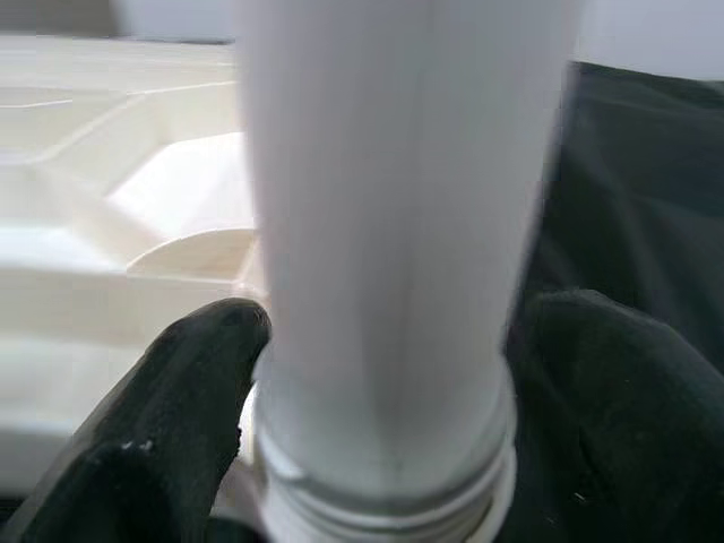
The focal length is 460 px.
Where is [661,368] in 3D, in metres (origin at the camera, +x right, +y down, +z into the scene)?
(0.043, 0.015, 0.065)

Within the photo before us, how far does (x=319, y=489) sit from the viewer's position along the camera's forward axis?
0.227 feet

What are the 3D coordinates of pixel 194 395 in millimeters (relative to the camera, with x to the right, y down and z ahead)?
(-24, 18, 65)

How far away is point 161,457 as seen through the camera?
0.06m

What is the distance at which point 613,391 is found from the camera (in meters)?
0.07

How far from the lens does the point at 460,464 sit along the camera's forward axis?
0.227 feet

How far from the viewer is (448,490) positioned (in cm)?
6.8

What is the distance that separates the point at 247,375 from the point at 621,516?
0.202ft

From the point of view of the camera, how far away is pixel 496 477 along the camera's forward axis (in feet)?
0.25

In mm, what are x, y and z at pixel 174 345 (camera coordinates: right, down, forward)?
(-29, 12, 70)

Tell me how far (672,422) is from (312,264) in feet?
0.17

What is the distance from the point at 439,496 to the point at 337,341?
0.03m

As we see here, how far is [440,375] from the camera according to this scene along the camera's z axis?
0.07 m

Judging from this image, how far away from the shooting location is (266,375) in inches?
3.03

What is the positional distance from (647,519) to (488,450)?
0.02m

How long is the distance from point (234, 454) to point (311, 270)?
36mm

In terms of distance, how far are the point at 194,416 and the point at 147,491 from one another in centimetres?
1.0

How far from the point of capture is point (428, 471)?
0.218ft
